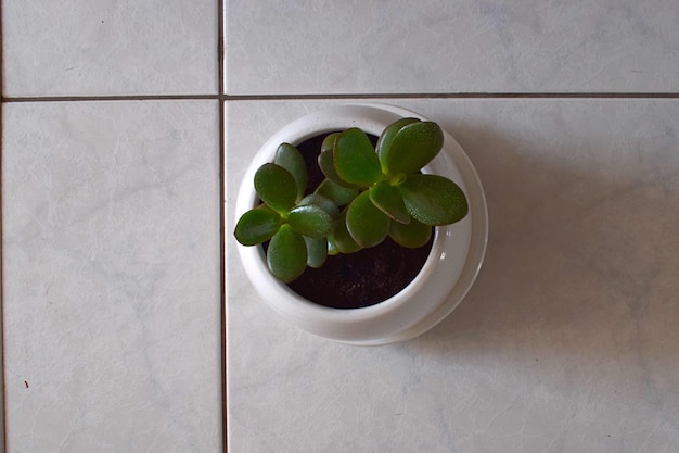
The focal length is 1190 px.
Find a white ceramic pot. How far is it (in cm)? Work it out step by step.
Location: (431, 278)
Endpoints: (279, 133), (444, 317)
Span in pixels = √((444 - 279)² + (317 - 133)²) = 247 px
Real span ≈ 12.9 cm
Depth = focal length · real span / span in pixels = 1190 · 12.9 / 247 = 62.1 cm
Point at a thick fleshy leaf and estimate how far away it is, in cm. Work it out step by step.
Location: (434, 199)
Endpoints: (398, 186), (466, 212)
Span in pixels = √((466 - 398)² + (212 - 186)²) = 73 px
Real span ≈ 3.5 cm
Depth = focal length · real span / span in pixels = 1190 · 3.5 / 73 = 57.1 cm
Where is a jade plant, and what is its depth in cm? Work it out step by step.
Location: (351, 197)
Endpoints: (234, 234), (449, 179)
Span in pixels = √((449 - 234)² + (234 - 179)²) = 222 px
Real span ≈ 10.6 cm
Depth = focal length · real span / span in pixels = 1190 · 10.6 / 222 = 56.8 cm
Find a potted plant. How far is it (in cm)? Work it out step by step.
Location: (360, 223)
Endpoints: (236, 205), (484, 244)
Span in pixels = √((484 - 236)² + (244 - 205)²) = 251 px
Real span ≈ 12.5 cm
Depth = focal length · real span / span in pixels = 1190 · 12.5 / 251 = 59.3 cm
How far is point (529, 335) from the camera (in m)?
0.702
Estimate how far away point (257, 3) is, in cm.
71.7
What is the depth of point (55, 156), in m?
0.725
